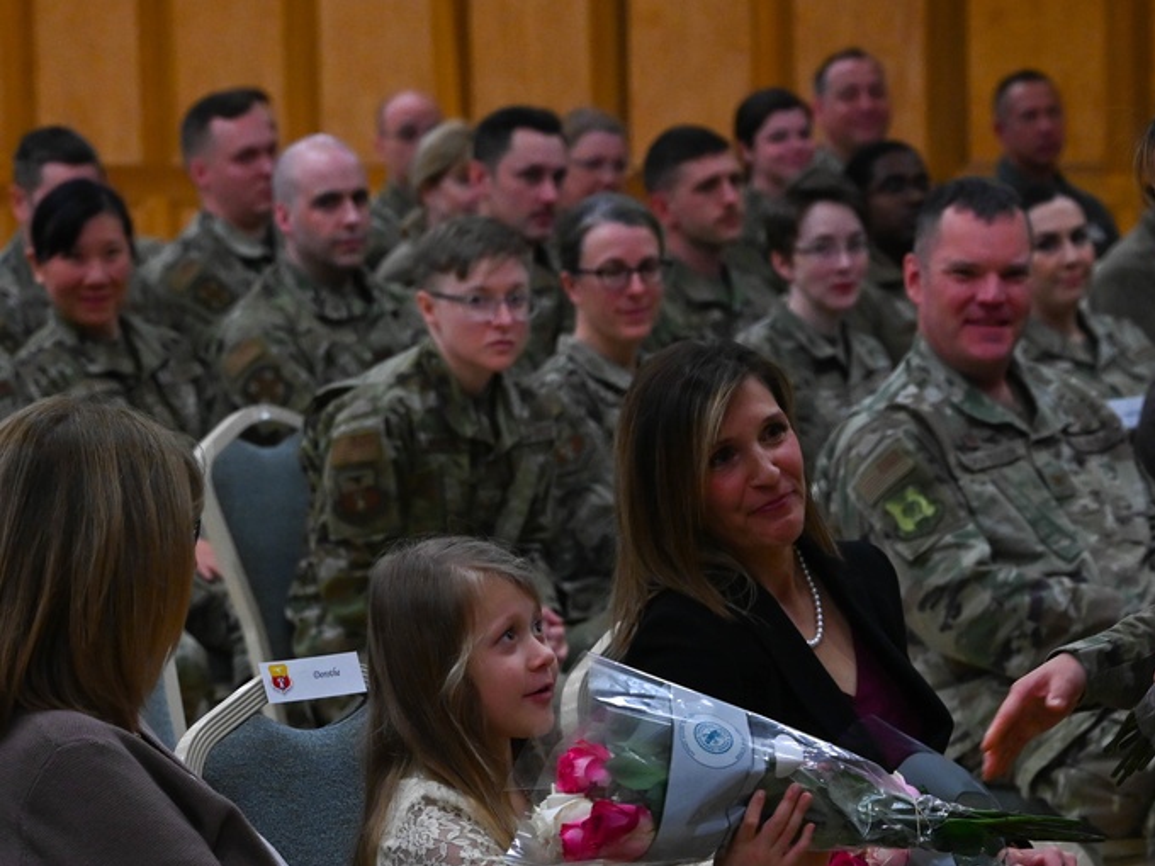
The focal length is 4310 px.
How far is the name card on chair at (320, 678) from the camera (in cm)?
476.2
